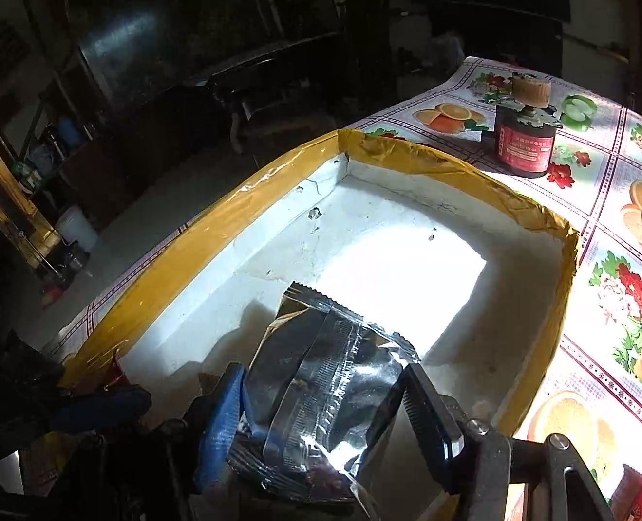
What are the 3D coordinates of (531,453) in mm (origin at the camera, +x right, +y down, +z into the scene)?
(59, 52, 55)

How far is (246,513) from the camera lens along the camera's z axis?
100 mm

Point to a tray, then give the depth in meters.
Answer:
(210, 233), 0.181 meters

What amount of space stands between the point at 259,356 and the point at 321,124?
1449mm

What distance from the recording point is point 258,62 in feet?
4.194

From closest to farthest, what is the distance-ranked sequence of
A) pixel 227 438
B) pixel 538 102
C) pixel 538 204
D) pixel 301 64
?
1. pixel 227 438
2. pixel 538 204
3. pixel 538 102
4. pixel 301 64

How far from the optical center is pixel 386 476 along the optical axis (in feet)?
0.341

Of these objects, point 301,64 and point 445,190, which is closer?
point 445,190

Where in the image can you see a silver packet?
(322, 374)

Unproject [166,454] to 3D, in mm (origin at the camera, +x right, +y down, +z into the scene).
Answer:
(-41, 49, 58)

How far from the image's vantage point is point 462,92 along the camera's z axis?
343 millimetres

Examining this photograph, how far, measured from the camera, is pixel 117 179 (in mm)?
2109

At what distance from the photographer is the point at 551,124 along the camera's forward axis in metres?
0.169

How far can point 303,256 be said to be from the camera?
0.654ft

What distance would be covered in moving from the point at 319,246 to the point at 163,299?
10.8 cm

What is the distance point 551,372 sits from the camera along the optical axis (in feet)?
0.370

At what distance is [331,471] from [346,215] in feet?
0.555

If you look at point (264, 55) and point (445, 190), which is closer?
point (445, 190)

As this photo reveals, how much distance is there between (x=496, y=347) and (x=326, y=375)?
0.093 m
